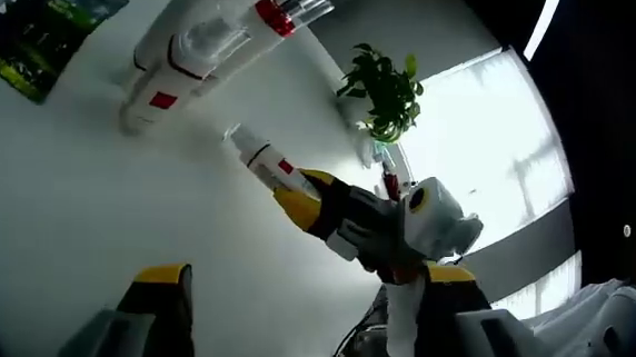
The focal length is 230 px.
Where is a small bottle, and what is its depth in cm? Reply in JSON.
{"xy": [261, 158], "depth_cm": 22.7}
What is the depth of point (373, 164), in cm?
110.3
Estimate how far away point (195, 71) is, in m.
0.12
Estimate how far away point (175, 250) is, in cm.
14.5
